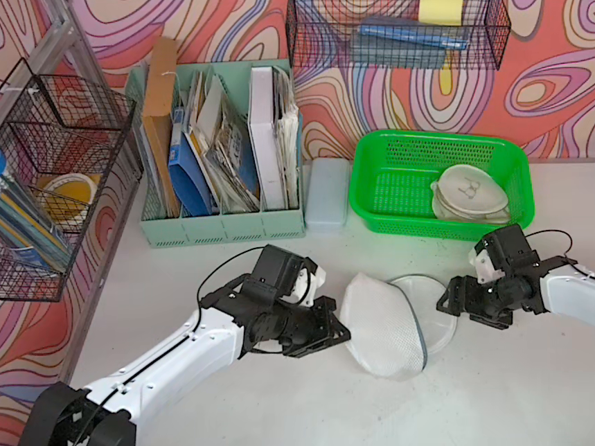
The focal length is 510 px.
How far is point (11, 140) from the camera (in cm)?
77.5
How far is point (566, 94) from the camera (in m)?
1.137
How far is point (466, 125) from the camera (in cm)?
118.8
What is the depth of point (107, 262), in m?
1.084
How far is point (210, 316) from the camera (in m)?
0.588
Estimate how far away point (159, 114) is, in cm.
84.7
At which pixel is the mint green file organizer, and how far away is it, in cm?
(238, 147), 104.5 cm
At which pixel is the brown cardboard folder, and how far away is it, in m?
(159, 68), 0.908 m
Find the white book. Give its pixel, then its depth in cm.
(271, 116), 94.0 cm
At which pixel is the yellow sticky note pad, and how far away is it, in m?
(438, 5), 0.906 m
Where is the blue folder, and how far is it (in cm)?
(194, 192), 97.3 cm
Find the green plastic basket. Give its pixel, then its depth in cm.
(392, 173), 120.1 cm
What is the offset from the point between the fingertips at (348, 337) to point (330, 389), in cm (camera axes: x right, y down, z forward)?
-3.2, 10.4, 5.5
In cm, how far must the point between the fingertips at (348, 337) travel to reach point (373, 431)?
16.3
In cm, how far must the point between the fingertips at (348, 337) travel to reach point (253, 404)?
20.5
